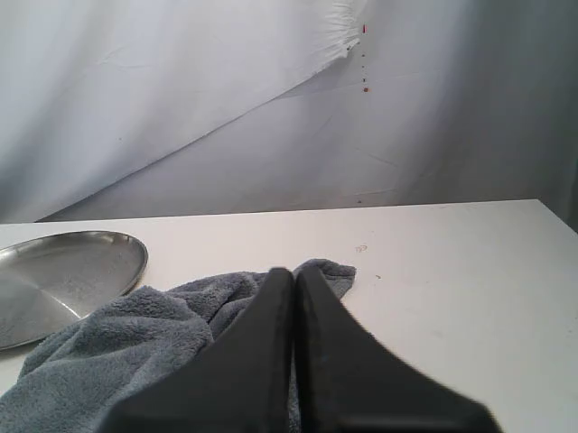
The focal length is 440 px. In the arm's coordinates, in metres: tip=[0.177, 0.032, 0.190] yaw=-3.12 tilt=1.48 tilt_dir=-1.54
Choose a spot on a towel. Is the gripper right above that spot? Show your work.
Towel: at (127, 346)
Going straight down, the gripper lands: below the picture
Gap right in the picture: about -0.122 m
Gap up in the picture: about 0.143 m
Picture right, in the arm's axes = (cos(yaw), sin(yaw)) = (cos(-3.12), sin(-3.12)) = (-1.000, -0.022)
Picture up, in the arm's axes = (-sin(yaw), cos(yaw)) = (0.022, -1.000)
Move = gap right * picture right + gap up * picture up = -0.122 * (-1.000, -0.022) + 0.143 * (0.022, -1.000) = (0.125, -0.140) m
Goal = tip + move = (0.177, 0.032) + (0.125, -0.140) = (0.302, -0.108) m
Length of the move = sqrt(0.125^2 + (-0.140)^2) = 0.188 m
Lined up (within 0.02 m)? 0.188 >= 0.02, so no
